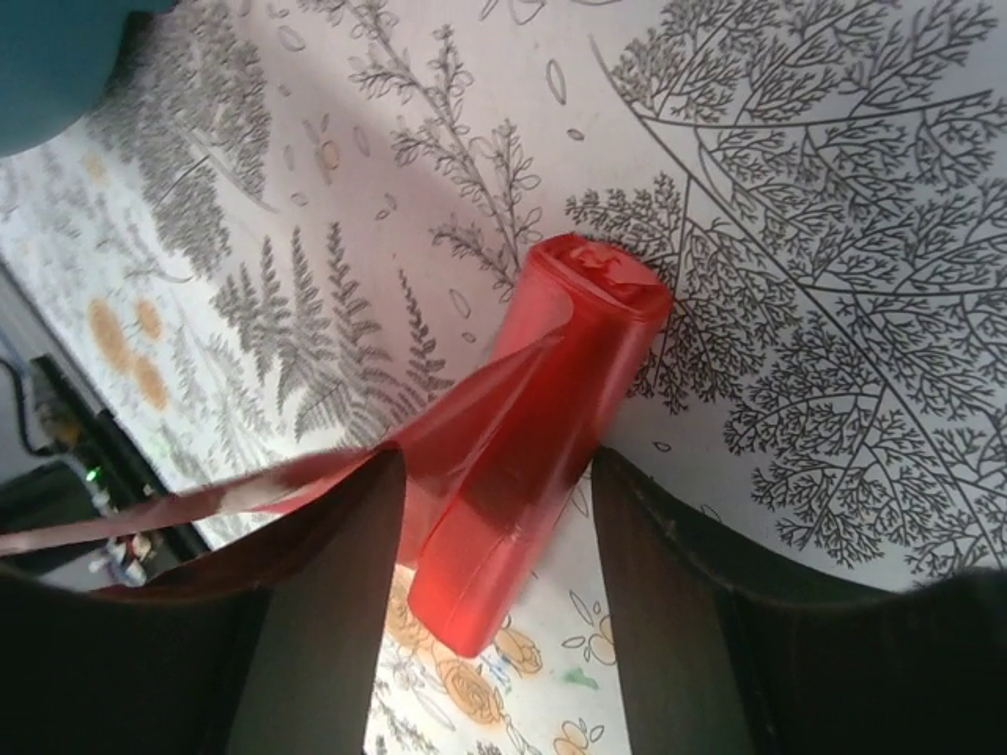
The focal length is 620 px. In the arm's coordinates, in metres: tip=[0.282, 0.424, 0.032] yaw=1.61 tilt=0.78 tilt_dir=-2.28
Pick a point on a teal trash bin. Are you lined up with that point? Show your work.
Teal trash bin: at (57, 43)
Spot straight below the gripper: (498, 463)
Gap right in the image ≈ -0.145 m
Gap up in the image ≈ 0.099 m
Image right, in the arm's axes = (cos(yaw), sin(yaw)) = (cos(1.61), sin(1.61)) = (-0.039, 0.999)
Image up, in the arm's axes = (-sin(yaw), cos(yaw)) = (-0.999, -0.039)
Move = gap right × image right + gap up × image up = -0.145 × (-0.039, 0.999) + 0.099 × (-0.999, -0.039) = (-0.093, -0.149) m
Goal = tip + move = (0.282, 0.424) + (-0.093, -0.149) = (0.189, 0.275) m
Length of the move = √((-0.093)² + (-0.149)²) = 0.176 m
Lined up (within 0.02 m)? 0.176 ≥ 0.02, so no
